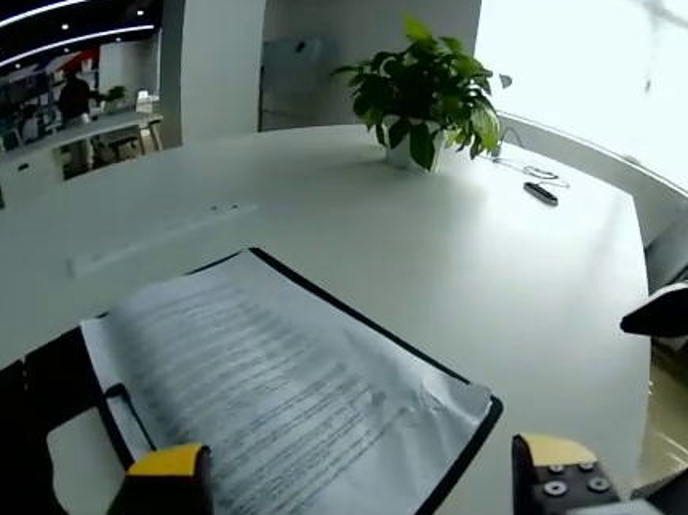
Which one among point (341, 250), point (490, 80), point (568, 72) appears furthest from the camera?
point (568, 72)

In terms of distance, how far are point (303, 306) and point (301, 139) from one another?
2.676ft

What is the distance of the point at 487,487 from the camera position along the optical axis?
0.162 metres

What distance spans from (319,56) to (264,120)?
1014 mm

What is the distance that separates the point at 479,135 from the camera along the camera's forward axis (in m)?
0.737

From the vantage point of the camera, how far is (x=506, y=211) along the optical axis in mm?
602

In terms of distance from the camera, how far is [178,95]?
223.7 cm

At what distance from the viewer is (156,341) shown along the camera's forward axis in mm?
240

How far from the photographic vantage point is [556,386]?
23.6cm

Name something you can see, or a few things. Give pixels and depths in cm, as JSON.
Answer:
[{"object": "page", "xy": [293, 419], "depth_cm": 19.7}]

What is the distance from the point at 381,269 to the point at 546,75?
2.220 metres

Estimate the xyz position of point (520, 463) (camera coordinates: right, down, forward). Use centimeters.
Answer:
(5.3, 6.0, 7.7)

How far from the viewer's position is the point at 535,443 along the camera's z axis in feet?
0.264

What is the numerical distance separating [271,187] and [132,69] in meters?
6.524

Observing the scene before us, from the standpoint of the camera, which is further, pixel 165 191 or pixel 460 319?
pixel 165 191

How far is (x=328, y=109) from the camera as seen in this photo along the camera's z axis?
2.916m

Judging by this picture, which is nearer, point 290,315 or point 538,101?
point 290,315

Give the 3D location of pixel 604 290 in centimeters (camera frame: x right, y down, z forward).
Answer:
(37.7, 3.8, 38.3)
